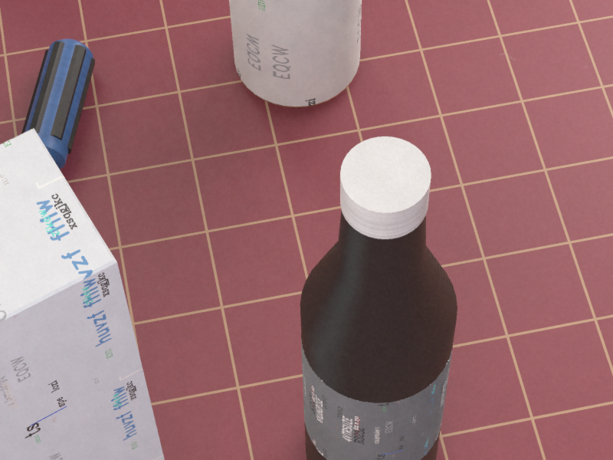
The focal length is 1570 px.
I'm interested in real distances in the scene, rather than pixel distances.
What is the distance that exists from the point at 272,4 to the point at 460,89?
129 millimetres

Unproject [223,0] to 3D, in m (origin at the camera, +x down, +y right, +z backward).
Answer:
(-0.124, -0.045, -0.853)

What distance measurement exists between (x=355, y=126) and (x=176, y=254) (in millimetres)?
116

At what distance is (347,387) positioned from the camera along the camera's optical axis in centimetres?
59.9

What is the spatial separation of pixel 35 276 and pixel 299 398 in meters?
0.311

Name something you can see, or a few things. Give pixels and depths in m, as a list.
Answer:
- screwdriver [60, 96]: 0.792 m

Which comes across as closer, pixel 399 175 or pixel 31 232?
pixel 31 232

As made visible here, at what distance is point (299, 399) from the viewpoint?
73.1cm

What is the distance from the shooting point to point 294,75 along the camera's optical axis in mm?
787

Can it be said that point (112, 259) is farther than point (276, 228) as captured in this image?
No

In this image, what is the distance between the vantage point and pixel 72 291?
1.438 ft

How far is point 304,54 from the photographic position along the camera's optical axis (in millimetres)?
773

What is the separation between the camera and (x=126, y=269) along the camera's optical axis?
2.520 ft

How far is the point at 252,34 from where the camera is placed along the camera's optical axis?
77.1 cm

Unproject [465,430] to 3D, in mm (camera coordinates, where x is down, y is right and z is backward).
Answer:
(92, 73, -722)

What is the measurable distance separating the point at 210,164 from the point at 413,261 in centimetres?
26.9

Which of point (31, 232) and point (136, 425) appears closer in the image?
point (31, 232)

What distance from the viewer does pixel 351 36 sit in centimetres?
78.4
